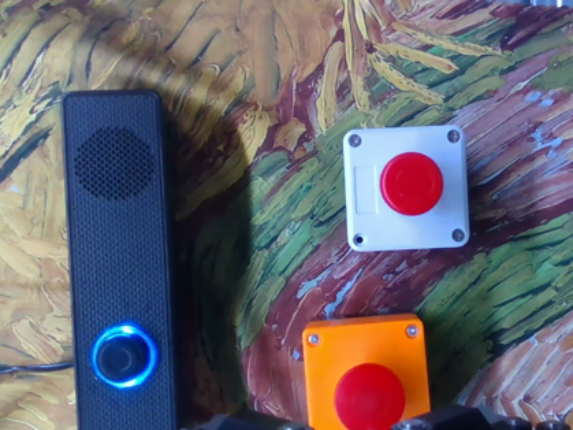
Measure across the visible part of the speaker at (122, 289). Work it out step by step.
True size ≈ 5.7 cm
Endpoints: (71, 292), (171, 287)
Apparent size = √((171 − 71)² + (292 − 287)²) = 100 px
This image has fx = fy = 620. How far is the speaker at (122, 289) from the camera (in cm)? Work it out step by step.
Depth = focal length × true size / apparent size = 620 × 5.7 / 100 = 35.3 cm
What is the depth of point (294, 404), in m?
0.419
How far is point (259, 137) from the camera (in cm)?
41.9
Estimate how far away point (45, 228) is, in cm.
41.7
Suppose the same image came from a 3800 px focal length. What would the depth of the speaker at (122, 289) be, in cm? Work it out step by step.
Depth = focal length × true size / apparent size = 3800 × 5.7 / 100 = 216.6 cm
